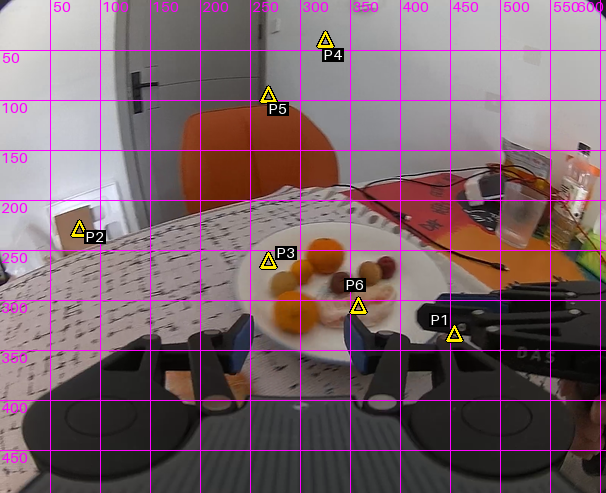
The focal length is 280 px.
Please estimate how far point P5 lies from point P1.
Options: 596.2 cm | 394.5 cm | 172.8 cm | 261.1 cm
172.8 cm
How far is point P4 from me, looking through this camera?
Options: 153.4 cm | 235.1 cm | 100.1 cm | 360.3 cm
100.1 cm
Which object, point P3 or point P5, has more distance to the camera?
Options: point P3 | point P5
point P5
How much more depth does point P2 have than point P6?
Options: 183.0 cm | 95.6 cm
95.6 cm
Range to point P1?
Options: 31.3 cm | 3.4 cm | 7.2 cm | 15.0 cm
15.0 cm
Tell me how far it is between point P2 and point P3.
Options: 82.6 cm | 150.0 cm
150.0 cm
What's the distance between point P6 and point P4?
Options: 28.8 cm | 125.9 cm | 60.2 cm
125.9 cm
